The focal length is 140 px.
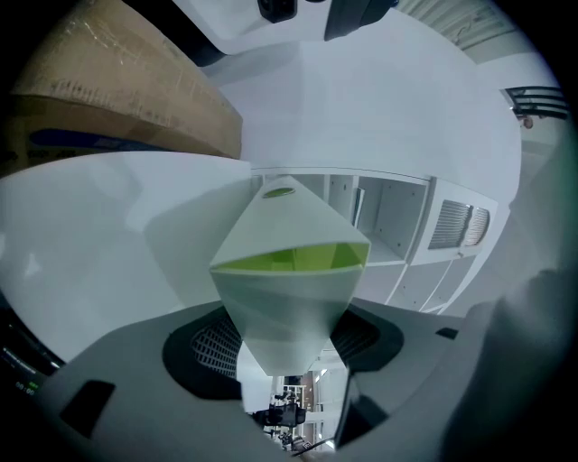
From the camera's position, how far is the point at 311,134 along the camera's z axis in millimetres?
448

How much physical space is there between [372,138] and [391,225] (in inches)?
13.99

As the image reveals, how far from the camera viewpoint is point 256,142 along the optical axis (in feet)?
1.507

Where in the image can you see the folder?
(290, 270)

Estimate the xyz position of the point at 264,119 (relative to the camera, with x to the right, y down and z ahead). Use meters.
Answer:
(-0.086, -0.427, 0.430)

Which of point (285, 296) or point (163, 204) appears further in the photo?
point (163, 204)

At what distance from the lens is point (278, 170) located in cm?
30.0

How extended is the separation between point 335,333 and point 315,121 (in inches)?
23.77

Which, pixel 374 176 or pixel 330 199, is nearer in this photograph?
pixel 374 176

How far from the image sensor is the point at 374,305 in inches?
2.29

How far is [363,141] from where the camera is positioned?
0.441 metres

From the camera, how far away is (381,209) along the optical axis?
516 mm

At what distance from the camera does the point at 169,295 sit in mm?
90

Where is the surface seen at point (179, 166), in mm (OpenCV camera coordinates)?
(-98, -59, 98)

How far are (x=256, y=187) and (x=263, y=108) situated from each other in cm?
37.6

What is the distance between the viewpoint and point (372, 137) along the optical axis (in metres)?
0.430

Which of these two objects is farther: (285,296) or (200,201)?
(200,201)

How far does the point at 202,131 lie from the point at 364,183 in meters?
0.563
